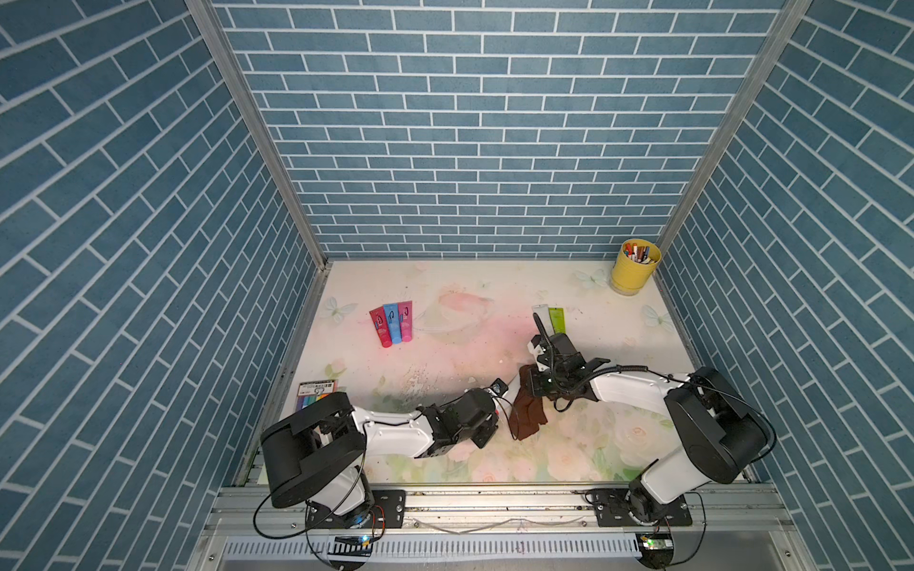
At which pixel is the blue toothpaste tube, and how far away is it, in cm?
(391, 310), 108.0 cm
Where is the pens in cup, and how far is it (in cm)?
(640, 253), 109.3 cm
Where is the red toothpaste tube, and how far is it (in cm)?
(378, 317), 106.1 cm
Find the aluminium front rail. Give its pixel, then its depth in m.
(458, 513), 0.757 m
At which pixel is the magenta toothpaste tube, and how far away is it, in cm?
(405, 309), 108.1 cm
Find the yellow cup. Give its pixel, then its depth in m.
(637, 258), 1.095 m
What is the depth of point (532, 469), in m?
0.810
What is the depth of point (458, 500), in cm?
77.1
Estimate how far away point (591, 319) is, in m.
1.078
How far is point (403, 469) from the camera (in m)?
0.807
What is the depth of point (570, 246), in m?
1.237
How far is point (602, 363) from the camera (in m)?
0.676
